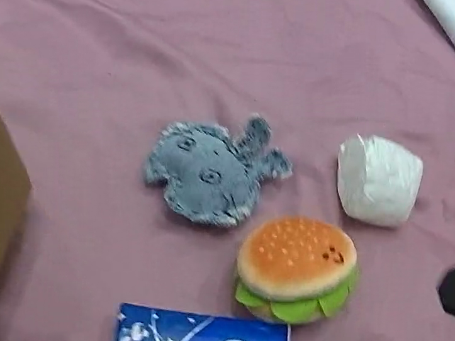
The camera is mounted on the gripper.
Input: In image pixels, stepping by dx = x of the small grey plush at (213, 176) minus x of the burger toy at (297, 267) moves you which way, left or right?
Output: left
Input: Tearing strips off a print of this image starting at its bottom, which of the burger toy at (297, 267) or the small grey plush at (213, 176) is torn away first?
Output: the burger toy
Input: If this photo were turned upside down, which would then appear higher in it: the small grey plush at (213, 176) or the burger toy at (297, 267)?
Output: the burger toy
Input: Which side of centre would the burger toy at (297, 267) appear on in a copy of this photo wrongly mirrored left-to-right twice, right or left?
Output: right
